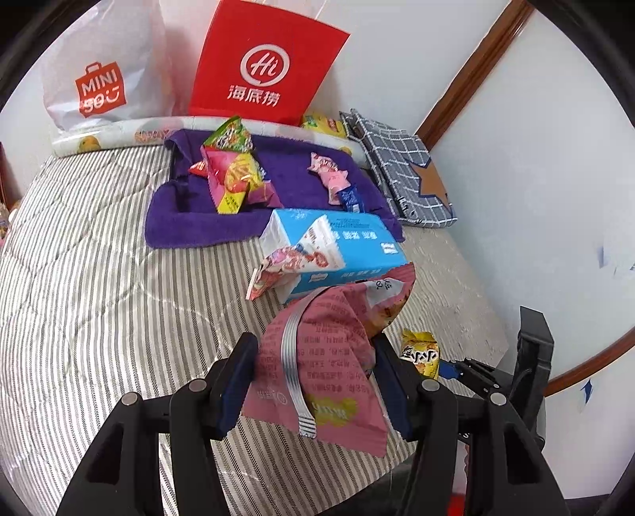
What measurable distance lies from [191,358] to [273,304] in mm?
100

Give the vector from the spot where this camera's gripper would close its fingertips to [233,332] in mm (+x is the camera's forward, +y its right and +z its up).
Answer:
(81, -74, -18)

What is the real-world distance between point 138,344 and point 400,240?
16.17 inches

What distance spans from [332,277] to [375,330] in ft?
0.438

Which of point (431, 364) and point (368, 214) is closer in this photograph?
point (431, 364)

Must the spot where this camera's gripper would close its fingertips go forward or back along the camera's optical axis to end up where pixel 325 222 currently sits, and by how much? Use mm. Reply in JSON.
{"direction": "forward", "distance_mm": 36}

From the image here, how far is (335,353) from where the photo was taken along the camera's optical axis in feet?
0.268

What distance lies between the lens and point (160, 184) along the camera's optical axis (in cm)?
26.8

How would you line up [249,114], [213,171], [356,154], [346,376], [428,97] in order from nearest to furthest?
[346,376]
[213,171]
[249,114]
[356,154]
[428,97]

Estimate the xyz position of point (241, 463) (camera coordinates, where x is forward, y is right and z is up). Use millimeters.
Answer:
(150, -59, -155)

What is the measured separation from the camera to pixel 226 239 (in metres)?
0.253

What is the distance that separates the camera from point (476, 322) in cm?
40.1

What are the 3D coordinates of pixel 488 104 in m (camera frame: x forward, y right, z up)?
(0.446, 0.522, 0.510)

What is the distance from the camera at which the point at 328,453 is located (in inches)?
7.17

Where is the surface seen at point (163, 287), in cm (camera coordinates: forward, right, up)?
(20.6, -14.6, -1.1)

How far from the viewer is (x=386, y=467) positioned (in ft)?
0.627

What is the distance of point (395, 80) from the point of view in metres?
0.475

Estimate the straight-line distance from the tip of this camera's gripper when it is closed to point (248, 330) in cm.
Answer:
10.8

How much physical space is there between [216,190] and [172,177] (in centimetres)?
6.5

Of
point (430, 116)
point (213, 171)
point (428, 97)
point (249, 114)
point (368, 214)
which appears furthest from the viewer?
point (430, 116)

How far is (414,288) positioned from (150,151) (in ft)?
1.579

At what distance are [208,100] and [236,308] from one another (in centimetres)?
37.1

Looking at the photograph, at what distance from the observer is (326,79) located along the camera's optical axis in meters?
0.442

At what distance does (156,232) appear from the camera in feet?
0.692

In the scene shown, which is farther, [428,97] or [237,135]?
[428,97]

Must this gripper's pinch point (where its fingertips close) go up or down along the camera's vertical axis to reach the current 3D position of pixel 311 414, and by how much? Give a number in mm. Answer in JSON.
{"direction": "down", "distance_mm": 19}
